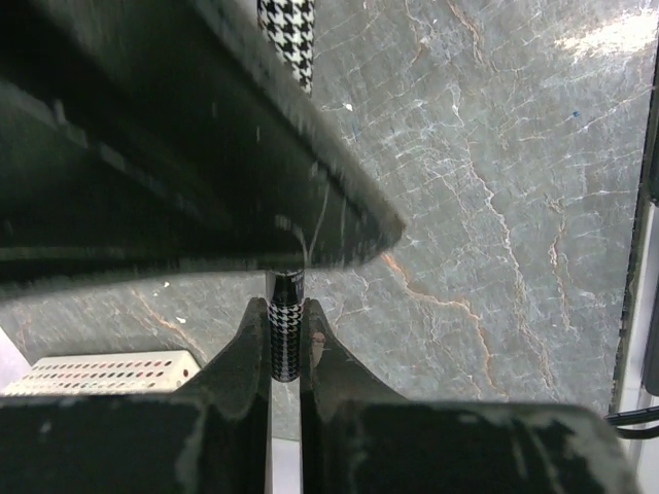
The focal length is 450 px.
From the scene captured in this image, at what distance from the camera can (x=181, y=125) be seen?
6.9cm

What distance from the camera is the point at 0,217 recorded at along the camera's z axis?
0.216 ft

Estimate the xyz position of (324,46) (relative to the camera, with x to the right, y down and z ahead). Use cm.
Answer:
(-0.3, -12.1, 27.0)

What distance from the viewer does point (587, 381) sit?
1.187 feet

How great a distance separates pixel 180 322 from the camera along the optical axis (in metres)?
0.46

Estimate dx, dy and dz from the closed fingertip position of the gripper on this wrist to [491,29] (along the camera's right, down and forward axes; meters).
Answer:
(0.100, -0.136, 0.096)

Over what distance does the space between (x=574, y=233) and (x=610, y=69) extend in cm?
10.0

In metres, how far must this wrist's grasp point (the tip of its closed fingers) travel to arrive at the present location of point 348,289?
0.23

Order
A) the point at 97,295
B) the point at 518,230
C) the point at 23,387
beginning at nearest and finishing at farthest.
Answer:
the point at 518,230 → the point at 97,295 → the point at 23,387

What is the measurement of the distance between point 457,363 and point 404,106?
224 millimetres

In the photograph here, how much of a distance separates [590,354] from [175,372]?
374 mm

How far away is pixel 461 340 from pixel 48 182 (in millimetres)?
350

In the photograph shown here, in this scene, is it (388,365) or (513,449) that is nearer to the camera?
(513,449)

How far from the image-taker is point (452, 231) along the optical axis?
12.52 inches

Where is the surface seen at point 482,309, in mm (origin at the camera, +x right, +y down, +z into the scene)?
(115, 48, 349)

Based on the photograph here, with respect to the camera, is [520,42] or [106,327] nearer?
[520,42]

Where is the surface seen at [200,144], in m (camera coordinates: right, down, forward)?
(-0.021, -0.017, 0.071)

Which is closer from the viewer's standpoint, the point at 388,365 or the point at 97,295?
the point at 388,365

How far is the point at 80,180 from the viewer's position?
6.8cm

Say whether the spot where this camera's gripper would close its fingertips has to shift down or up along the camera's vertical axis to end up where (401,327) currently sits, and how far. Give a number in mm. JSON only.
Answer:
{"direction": "down", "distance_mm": 49}

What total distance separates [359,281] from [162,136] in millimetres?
303

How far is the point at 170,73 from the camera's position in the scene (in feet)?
0.21

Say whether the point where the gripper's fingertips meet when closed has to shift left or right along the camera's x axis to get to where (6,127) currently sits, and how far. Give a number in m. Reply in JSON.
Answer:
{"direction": "left", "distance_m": 0.032}

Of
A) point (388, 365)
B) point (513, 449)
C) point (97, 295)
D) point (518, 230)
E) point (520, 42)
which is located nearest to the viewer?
point (513, 449)

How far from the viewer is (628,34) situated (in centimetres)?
23.3

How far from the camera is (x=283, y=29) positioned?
0.235 feet

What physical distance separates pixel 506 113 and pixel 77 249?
254mm
